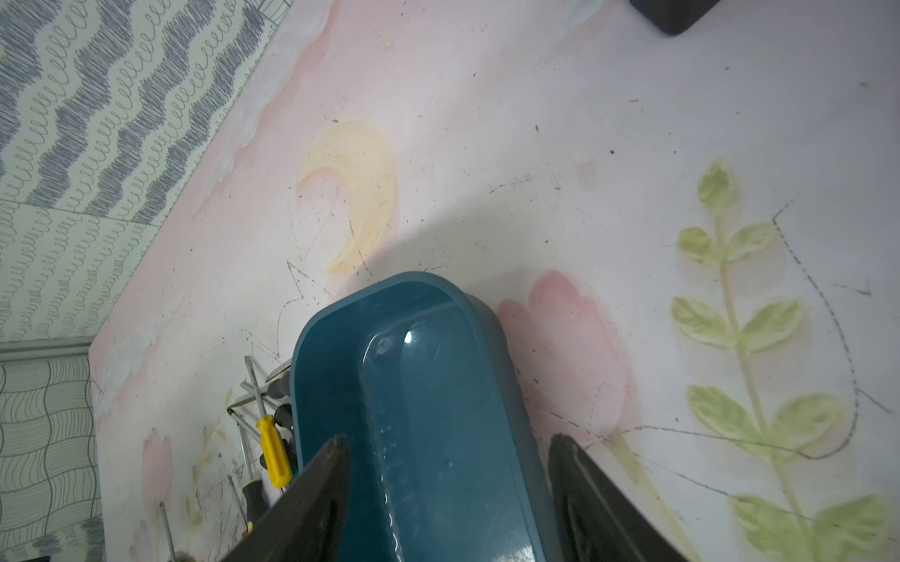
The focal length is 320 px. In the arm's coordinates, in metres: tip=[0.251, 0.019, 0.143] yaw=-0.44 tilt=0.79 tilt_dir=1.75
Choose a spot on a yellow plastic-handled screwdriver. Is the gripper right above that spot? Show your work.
Yellow plastic-handled screwdriver: at (270, 438)
Spot straight below the gripper: (549, 386)
Error right in the picture: about -0.255 m
Error up in the picture: about -0.064 m
Picture right, in the arm's axes = (cos(yaw), sin(yaw)) = (cos(-0.44), sin(-0.44)) = (0.905, -0.426)
Picture up, in the arm's axes = (-sin(yaw), cos(yaw)) = (0.426, 0.905)
Move = error right * picture right + error up * picture up = -0.255 * (0.905, -0.426) + (-0.064) * (0.426, 0.905) = (-0.258, 0.051) m
Target = tip + move = (0.251, 0.019) + (-0.258, 0.051) = (-0.007, 0.070) m
Length of the move = sqrt((-0.258)^2 + 0.051^2) = 0.263 m
Lined up (within 0.02 m)? 0.263 >= 0.02, so no
